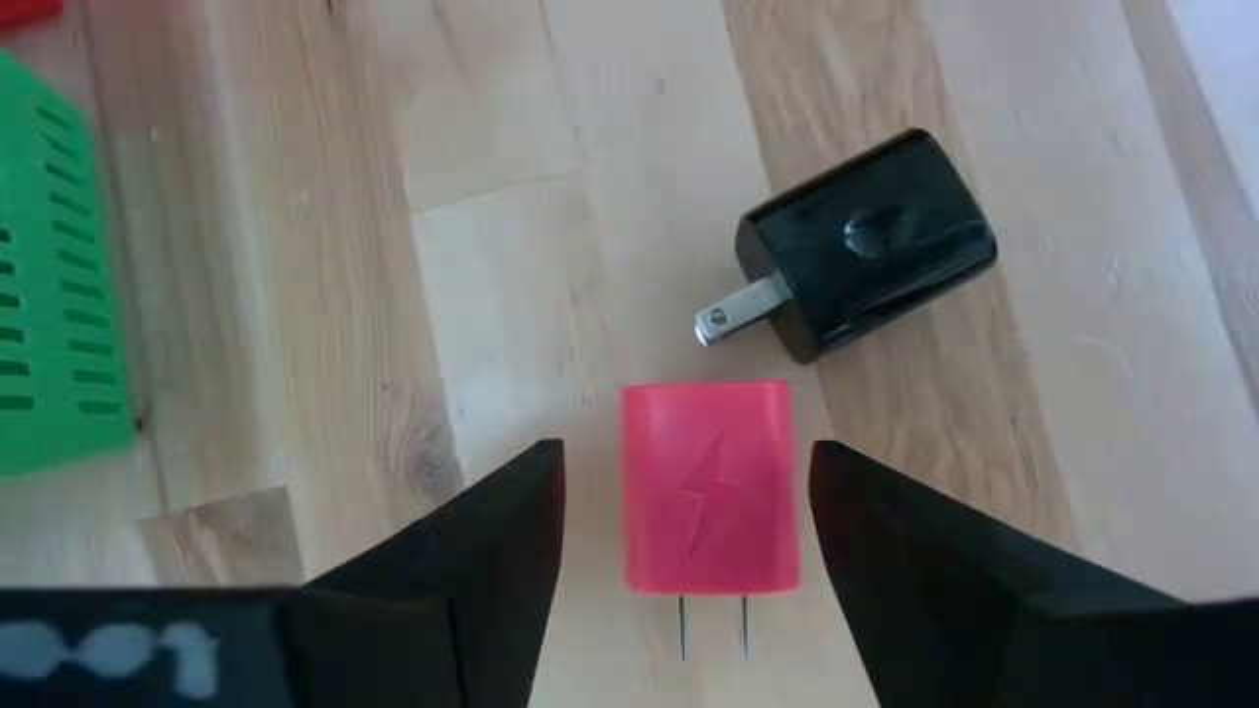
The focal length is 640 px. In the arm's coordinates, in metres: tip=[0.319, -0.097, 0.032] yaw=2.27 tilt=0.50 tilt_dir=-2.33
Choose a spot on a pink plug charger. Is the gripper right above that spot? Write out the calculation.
Pink plug charger: pixel (713, 488)
Spot straight below the gripper: (692, 472)
Gap right in the image: about 0.004 m
Gap up in the image: about -0.003 m
Image right, in the arm's axes = (cos(yaw), sin(yaw)) = (cos(2.27), sin(2.27)) = (-0.644, 0.765)
Image up, in the arm's axes = (-sin(yaw), cos(yaw)) = (-0.765, -0.644)
Move = gap right * image right + gap up * image up = 0.004 * (-0.644, 0.765) + (-0.003) * (-0.765, -0.644) = (0.000, 0.005) m
Target = tip + move = (0.319, -0.097) + (0.000, 0.005) = (0.319, -0.092) m
Length of the move = sqrt(0.000^2 + 0.005^2) = 0.005 m
Lined up (within 0.02 m)? 0.005 < 0.02, so yes
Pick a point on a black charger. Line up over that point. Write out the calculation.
Black charger: pixel (864, 240)
Spot straight below the gripper: (692, 472)
Gap right in the image: about 0.033 m
Gap up in the image: about 0.042 m
Image right, in the arm's axes = (cos(yaw), sin(yaw)) = (cos(2.27), sin(2.27)) = (-0.644, 0.765)
Image up, in the arm's axes = (-sin(yaw), cos(yaw)) = (-0.765, -0.644)
Move = gap right * image right + gap up * image up = 0.033 * (-0.644, 0.765) + 0.042 * (-0.765, -0.644) = (-0.053, -0.002) m
Target = tip + move = (0.319, -0.097) + (-0.053, -0.002) = (0.266, -0.099) m
Length of the move = sqrt((-0.053)^2 + (-0.002)^2) = 0.053 m
Lined up to begin with (within 0.02 m)? 0.053 >= 0.02, so no
